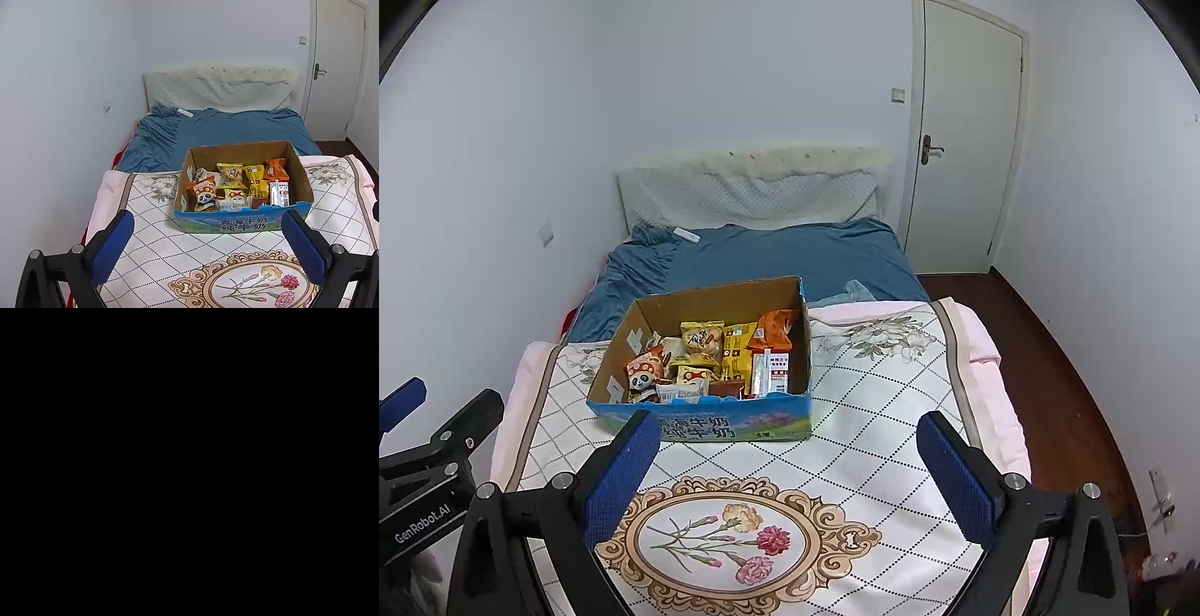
what is distance between the orange packet at pixel (276, 170) and point (121, 15)
a: 101.4 centimeters
b: 68.9 centimeters
c: 149.2 centimeters
-> c
Calculate the distance from the panda packet at pixel (204, 194) to the rumpled blue sheet at pixel (234, 127).
a: 68.3 centimeters
b: 108.5 centimeters
-> b
What's the 3D distance the open cardboard box at pixel (303, 181) to the silver sachet at pixel (278, 193)?
a: 16.1 centimeters
b: 7.8 centimeters
-> b
The quilt at pixel (159, 239) is how far from the camera?
a: 7.3 centimeters
b: 13.0 centimeters
c: 23.4 centimeters
d: 42.1 centimeters
-> d
Taking 30 centimeters as the threshold, is the yellow pillow-shaped packet at pixel (230, 174) beyond it from the camera?
a: Yes
b: No
-> a
How far back from the lens is the open cardboard box at pixel (303, 181)?
a: 127.4 centimeters
b: 71.0 centimeters
c: 39.6 centimeters
-> c
